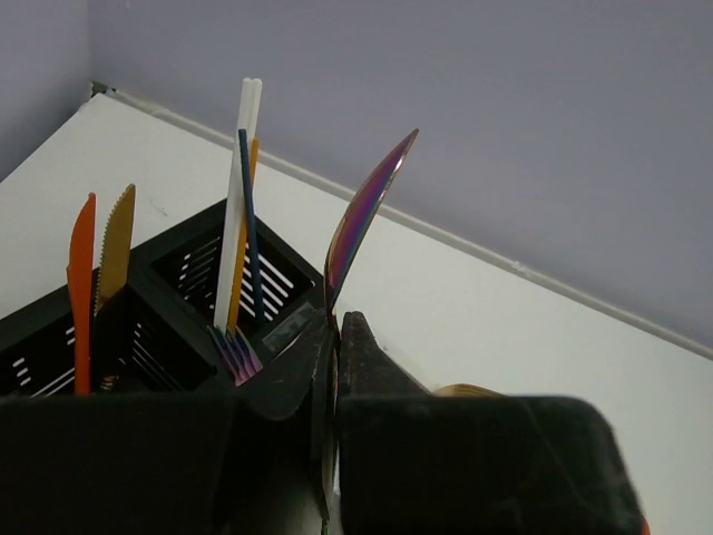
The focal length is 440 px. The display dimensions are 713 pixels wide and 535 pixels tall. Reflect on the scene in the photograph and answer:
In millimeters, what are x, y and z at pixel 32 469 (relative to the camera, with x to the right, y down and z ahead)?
(-24, 14, 31)

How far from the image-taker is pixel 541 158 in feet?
1.756

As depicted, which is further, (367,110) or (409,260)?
(409,260)

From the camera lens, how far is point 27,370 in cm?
22.7

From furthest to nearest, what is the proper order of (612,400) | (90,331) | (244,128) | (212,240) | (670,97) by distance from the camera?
(612,400) > (670,97) > (212,240) > (244,128) > (90,331)

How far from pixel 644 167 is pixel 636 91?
0.105 m

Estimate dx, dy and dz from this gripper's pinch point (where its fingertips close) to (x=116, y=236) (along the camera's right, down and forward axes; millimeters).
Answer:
(-123, -36, 79)

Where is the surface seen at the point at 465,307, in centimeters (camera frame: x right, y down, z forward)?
(13.2, 4.2, 54.7)

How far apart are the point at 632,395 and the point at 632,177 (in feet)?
0.948

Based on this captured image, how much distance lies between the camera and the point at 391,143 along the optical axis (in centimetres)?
54.7

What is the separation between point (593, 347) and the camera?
2.004ft

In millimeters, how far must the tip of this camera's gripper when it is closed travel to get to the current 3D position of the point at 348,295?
329

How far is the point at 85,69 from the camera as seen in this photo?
0.498 meters

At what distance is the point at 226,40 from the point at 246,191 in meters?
0.287

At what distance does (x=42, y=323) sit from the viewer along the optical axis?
0.696 ft

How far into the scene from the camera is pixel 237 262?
12.06 inches

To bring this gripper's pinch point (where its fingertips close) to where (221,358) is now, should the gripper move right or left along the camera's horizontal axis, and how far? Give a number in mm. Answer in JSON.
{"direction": "left", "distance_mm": 70}

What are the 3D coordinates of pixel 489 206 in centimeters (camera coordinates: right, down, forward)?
(18.0, -9.3, 60.2)

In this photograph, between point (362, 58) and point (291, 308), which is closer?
point (291, 308)

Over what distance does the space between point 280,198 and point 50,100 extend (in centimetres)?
25.7

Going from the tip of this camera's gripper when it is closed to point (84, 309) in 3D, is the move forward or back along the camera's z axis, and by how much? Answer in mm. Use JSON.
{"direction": "forward", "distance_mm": 72}

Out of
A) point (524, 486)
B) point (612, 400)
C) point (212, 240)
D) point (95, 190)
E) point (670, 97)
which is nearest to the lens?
point (524, 486)

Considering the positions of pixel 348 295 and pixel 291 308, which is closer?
pixel 291 308

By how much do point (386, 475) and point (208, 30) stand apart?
0.544 m

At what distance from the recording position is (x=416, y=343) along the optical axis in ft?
1.571

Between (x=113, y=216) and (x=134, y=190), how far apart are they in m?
0.018

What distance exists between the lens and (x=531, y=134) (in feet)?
1.682
